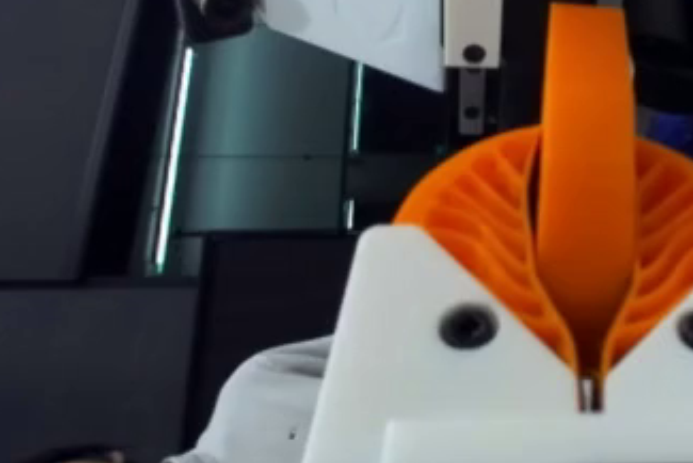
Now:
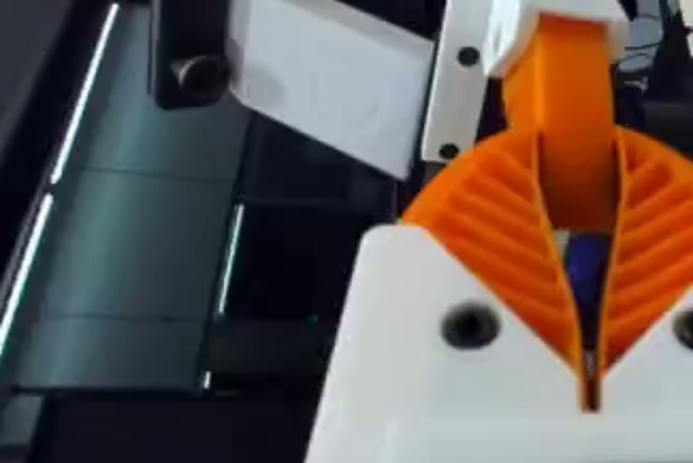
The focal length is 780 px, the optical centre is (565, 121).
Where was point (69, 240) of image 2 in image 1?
[213, 89]
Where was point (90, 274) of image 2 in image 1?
[236, 119]
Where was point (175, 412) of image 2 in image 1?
[318, 248]
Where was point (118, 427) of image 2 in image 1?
[271, 261]
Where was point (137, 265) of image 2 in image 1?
[275, 110]
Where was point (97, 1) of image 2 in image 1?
out of view
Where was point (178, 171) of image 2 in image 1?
hidden
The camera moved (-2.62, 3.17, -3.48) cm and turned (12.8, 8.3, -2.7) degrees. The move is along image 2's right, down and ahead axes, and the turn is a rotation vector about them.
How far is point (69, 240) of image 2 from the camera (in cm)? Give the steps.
In image 1: (213, 89)
Lens distortion: small
With the camera's turn undone = (213, 89) rotated by (-12.8, -8.3, 2.7) degrees = (58, 249)
Disparity in x = 58 − 69 = -11 px
Pixels from centre = 58 − 565 = -507 px
Depth = (focal length × move right − pixels from centre × move ahead) / disparity = (780 × (-2.62) − (-507) × (-3.48)) / (-11) = (-2043.6 − 1764.36) / (-11) = -3807.96 / (-11) = 346.2 cm
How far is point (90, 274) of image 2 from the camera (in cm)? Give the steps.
In image 1: (236, 119)
Lens distortion: small
With the camera's turn undone = (236, 119) rotated by (-12.8, -8.3, 2.7) degrees = (79, 283)
Disparity in x = 79 − 90 = -11 px
Pixels from centre = 79 − 565 = -486 px
Depth = (focal length × move right − pixels from centre × move ahead) / disparity = (780 × (-2.62) − (-486) × (-3.48)) / (-11) = (-2043.6 − 1691.28) / (-11) = -3734.88 / (-11) = 339.5 cm
